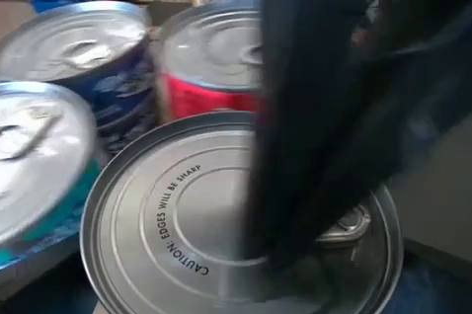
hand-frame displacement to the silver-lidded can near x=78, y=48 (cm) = left: 7.3; up: 6.3; forward: 7.4
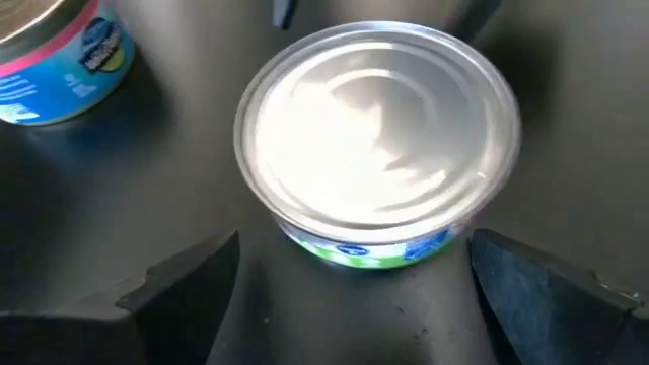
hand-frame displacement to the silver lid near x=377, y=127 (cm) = right: 0.4; up: 3.9; back: 0.3
